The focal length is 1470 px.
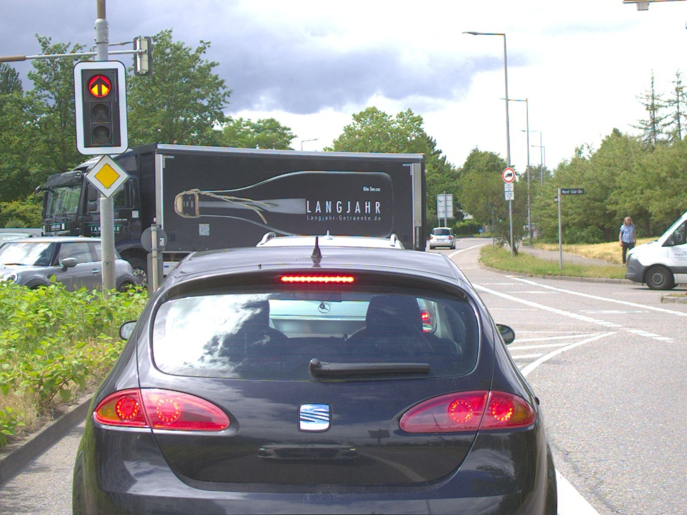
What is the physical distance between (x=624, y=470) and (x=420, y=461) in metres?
5.16

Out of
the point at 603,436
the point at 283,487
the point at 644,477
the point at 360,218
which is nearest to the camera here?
the point at 283,487

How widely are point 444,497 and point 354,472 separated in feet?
1.10

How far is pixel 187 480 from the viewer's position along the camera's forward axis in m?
4.86

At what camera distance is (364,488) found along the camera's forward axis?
4.75 metres

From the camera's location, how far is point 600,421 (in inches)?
469

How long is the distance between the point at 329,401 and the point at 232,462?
38cm

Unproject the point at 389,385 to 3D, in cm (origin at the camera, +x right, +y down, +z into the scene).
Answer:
(15, 42, 490)

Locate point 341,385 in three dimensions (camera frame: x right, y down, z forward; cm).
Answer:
(-1, 42, 484)

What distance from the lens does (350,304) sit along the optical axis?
4995 millimetres

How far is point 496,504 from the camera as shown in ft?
15.7

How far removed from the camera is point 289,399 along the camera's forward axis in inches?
194

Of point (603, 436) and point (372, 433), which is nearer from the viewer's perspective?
point (372, 433)

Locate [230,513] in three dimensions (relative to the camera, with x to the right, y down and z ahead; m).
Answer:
(-0.37, 0.83, 4.79)

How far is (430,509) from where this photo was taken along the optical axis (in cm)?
476

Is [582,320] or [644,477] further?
[582,320]

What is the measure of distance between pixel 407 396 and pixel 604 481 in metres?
4.57

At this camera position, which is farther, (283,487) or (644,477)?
(644,477)

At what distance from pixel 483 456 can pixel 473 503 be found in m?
0.19

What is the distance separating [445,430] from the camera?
16.1 ft

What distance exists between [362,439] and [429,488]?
11.0 inches

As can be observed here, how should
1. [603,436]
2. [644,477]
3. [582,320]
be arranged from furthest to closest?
1. [582,320]
2. [603,436]
3. [644,477]

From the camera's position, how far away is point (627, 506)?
8.37 metres
